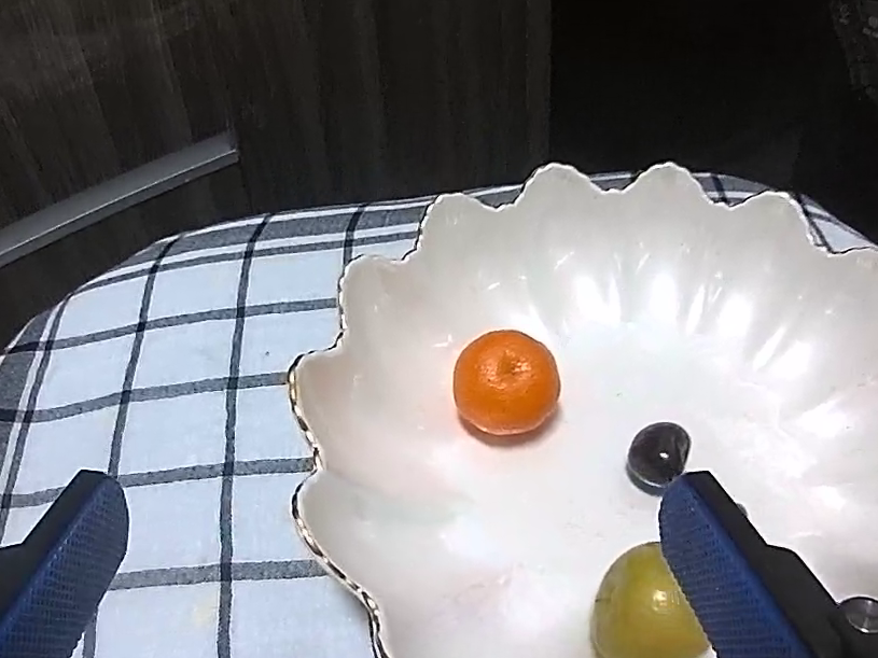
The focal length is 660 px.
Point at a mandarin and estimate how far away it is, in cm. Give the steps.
Position in the image: (505, 376)
Opposite edges: (453, 382), (559, 382)
Size in pixels = 559 - 453 = 106 px
Real size ~ 4.6 cm
Distance = focal length * real size / size in pixels = 660 * 4.6 / 106 = 28.6 cm
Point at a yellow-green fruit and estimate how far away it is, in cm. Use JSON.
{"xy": [649, 633], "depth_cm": 18.0}
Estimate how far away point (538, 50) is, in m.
0.789
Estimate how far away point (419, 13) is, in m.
0.694
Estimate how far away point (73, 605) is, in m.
0.083
